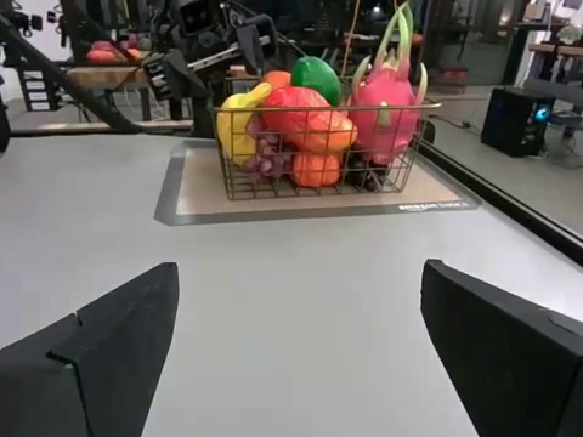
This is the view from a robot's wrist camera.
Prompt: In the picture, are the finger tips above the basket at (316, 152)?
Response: No.

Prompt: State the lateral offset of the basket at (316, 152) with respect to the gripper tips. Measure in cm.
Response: 4.3 centimetres right, approximately.

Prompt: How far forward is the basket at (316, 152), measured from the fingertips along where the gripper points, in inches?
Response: About 15.1 inches along the axis.

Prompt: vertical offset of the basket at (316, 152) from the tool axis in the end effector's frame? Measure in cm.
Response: It's 4.4 centimetres down in the gripper's frame.

